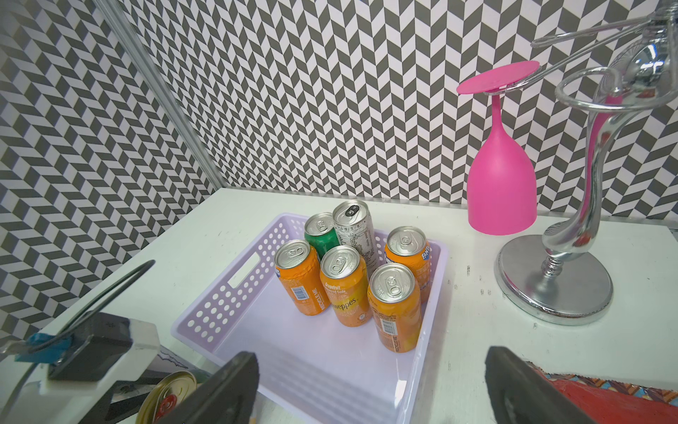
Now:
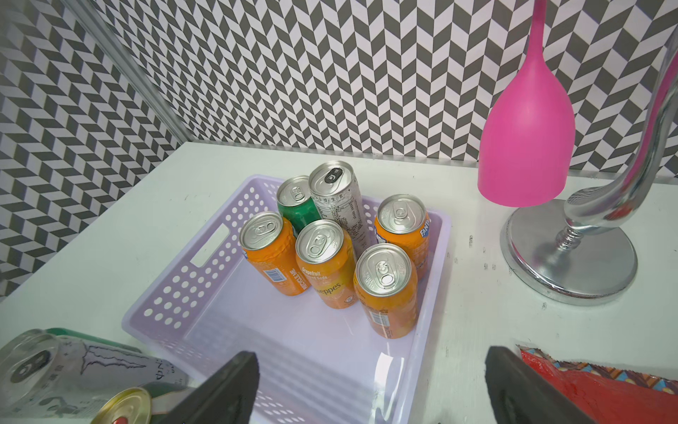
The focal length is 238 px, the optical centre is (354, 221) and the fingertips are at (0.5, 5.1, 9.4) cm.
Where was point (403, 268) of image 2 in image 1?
[408, 282]
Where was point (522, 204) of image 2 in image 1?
[502, 233]
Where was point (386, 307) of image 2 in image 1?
[395, 313]
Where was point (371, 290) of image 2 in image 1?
[382, 298]
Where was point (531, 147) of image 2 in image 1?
[502, 189]
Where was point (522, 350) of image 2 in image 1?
[519, 357]
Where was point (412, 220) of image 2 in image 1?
[415, 245]
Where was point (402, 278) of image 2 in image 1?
[407, 289]
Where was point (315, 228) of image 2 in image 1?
[336, 252]
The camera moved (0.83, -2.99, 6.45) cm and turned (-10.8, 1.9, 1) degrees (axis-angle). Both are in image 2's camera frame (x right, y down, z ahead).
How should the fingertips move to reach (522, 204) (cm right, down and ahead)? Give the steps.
In image 1: (502, 233)
Lens distortion: small
Corrected for the turn = (502, 233) rotated by (10.8, -1.9, -1) degrees = (492, 186)
Shift in x = 492 - 522 = -30 px
Pixels from centre = 492 - 354 = 138 px
Depth = (focal length * move right - pixels from centre * move ahead) / shift = (238 * 0.83 - 138 * 6.45) / (-30) = (197.54 - 890.1) / (-30) = -692.56 / (-30) = 23.1 cm
Right of the camera = (x - centre x) * depth / focal length = (522 - 354) * 23.1 / 238 = 16.3 cm
Down from the camera = (y - centre y) * depth / focal length = (204 - 221) * 23.1 / 238 = -1.7 cm
Offset = (right, down, depth) - fingertips = (16.3, -1.7, 23.1) - (0.5, 5.1, 9.4) = (15.8, -6.8, 13.7) cm
Would the fingertips close on that exact spot? no
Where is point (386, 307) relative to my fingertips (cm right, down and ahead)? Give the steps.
In image 1: (395, 313)
Lens distortion: small
Corrected for the turn = (395, 313) rotated by (10.8, -1.9, -1) degrees = (386, 263)
Shift in y = 263 - 307 = -44 px
Pixels from centre = 263 - 221 = 42 px
Depth = (focal length * move down - pixels from centre * move ahead) / shift = (238 * (-2.99) - 42 * 6.45) / (-44) = (-711.62 - 270.9) / (-44) = -982.52 / (-44) = 22.3 cm
Right of the camera ~ 3.0 cm
Down from the camera ~ 7.6 cm
Offset = (right, down, depth) - fingertips = (3.0, 7.6, 22.3) - (0.5, 5.1, 9.4) = (2.5, 2.5, 12.9) cm
Would the fingertips close on that exact spot? no
